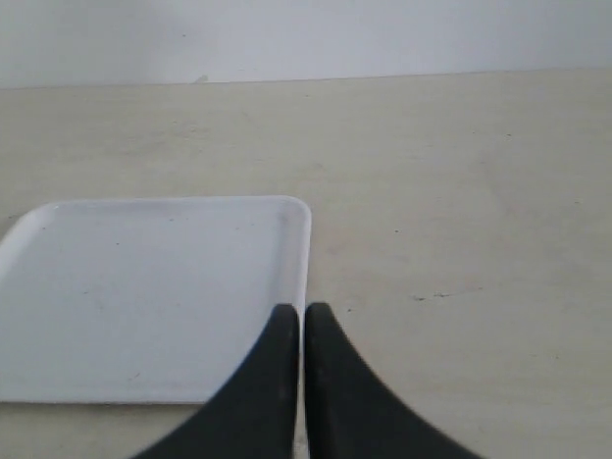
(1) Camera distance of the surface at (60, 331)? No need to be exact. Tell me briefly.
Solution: Looks like 341 mm.
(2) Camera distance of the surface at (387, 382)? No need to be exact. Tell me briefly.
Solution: Looks like 291 mm.
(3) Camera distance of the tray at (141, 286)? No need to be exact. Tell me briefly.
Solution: Looks like 368 mm.
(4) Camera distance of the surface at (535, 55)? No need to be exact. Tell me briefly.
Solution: Looks like 597 mm.
